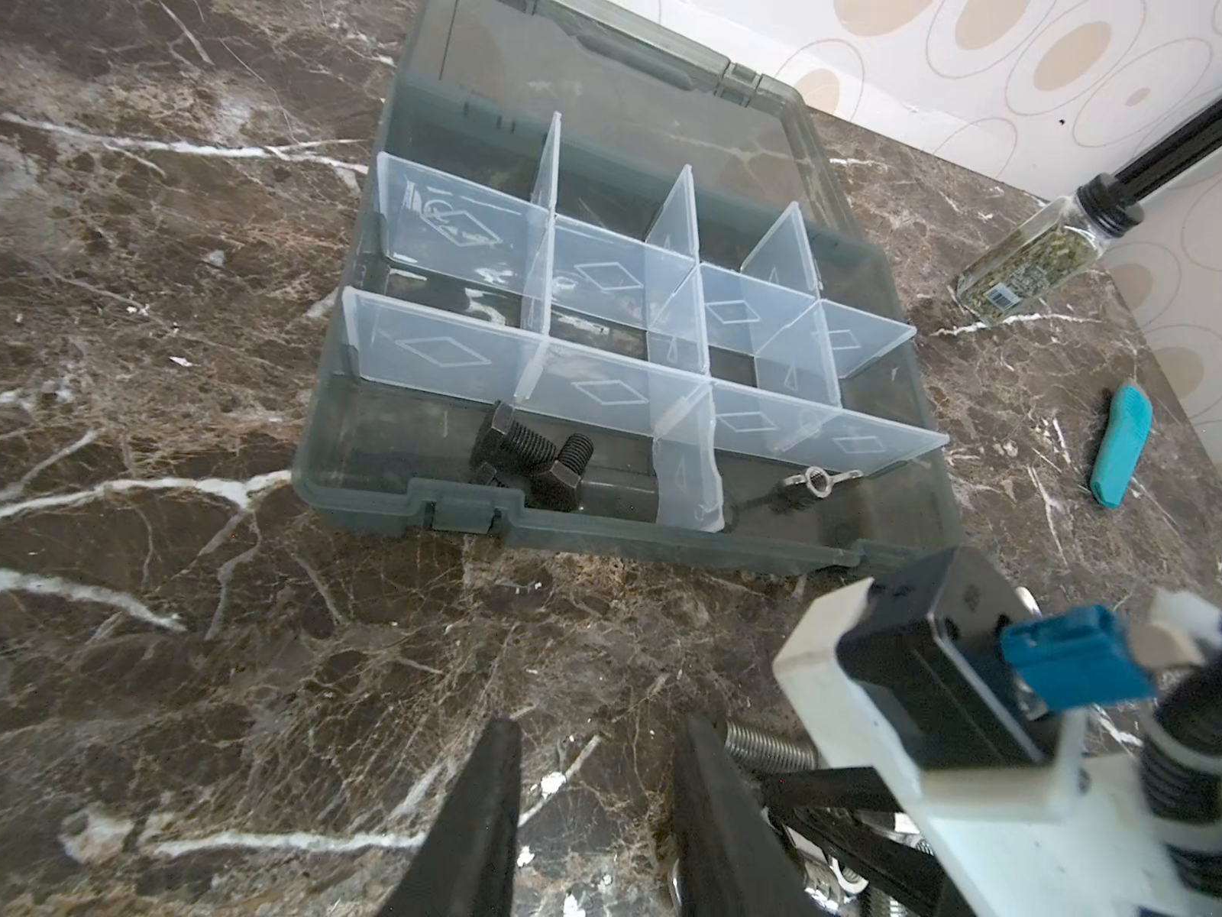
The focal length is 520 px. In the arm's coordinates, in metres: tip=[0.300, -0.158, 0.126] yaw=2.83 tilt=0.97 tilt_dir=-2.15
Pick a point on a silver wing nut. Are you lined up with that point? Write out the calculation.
Silver wing nut: pixel (813, 484)
Going straight down, the gripper lands at: (478, 740)
Error right in the image ≈ 0.167 m
Error up in the image ≈ 0.114 m
Image right, in the arm's axes = (cos(yaw), sin(yaw)) = (cos(2.83), sin(2.83)) = (-0.952, 0.307)
Image up, in the arm's axes = (-sin(yaw), cos(yaw)) = (-0.307, -0.952)
Move = error right × image right + error up × image up = 0.167 × (-0.952, 0.307) + 0.114 × (-0.307, -0.952) = (-0.194, -0.057) m
Target = tip + move = (0.300, -0.158) + (-0.194, -0.057) = (0.106, -0.215) m
Distance to move = √((-0.194)² + (-0.057)²) = 0.202 m
Lined up (within 0.02 m)? 0.202 ≥ 0.02, so no
